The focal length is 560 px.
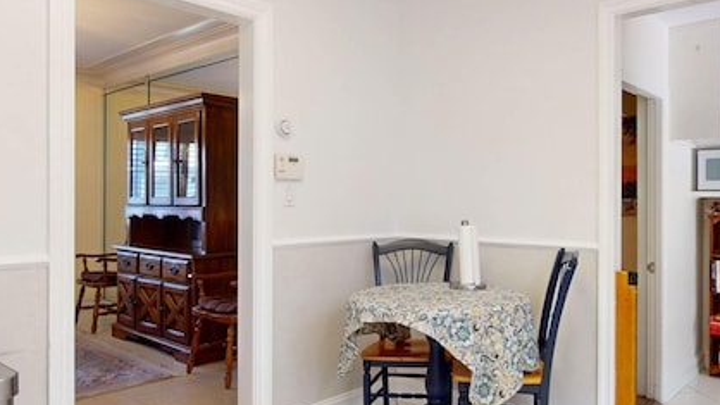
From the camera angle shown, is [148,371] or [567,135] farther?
[148,371]

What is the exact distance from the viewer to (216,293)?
452 centimetres

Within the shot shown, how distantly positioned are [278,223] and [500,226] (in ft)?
3.94

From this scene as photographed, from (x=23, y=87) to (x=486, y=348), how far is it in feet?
6.50

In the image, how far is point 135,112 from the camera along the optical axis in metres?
5.32

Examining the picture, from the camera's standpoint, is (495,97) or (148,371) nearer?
(495,97)

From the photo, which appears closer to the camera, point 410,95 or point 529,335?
point 529,335

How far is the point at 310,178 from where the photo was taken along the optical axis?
304 centimetres

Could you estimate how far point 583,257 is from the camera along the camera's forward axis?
2.72m

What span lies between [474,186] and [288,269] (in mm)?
1140

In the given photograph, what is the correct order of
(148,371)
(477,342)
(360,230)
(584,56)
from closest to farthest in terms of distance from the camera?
(477,342)
(584,56)
(360,230)
(148,371)

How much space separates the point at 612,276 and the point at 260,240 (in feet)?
5.63

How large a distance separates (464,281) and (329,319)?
0.85 m

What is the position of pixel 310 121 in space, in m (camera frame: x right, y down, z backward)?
(-0.26, -0.43, -3.04)

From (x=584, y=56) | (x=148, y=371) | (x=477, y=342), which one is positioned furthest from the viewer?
(x=148, y=371)

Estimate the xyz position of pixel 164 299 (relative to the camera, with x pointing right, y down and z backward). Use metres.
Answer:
(-1.59, 0.79, -4.73)

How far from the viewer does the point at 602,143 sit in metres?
2.65

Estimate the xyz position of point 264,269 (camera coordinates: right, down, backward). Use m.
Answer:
(-0.47, 0.33, -2.82)

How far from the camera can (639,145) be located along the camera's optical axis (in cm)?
373

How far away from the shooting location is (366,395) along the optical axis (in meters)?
2.89

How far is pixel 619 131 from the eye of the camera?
8.76ft

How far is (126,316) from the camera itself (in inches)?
205

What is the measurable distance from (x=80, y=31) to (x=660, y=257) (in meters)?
4.78
